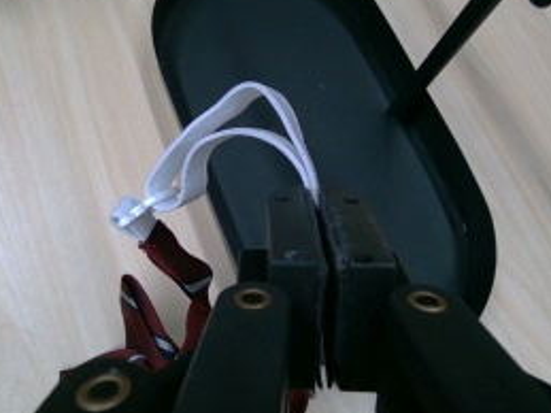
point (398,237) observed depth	0.30 meters
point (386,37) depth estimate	0.32 meters
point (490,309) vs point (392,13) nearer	Point (490,309)
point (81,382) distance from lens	0.06 meters
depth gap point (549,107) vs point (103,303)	0.09 meters
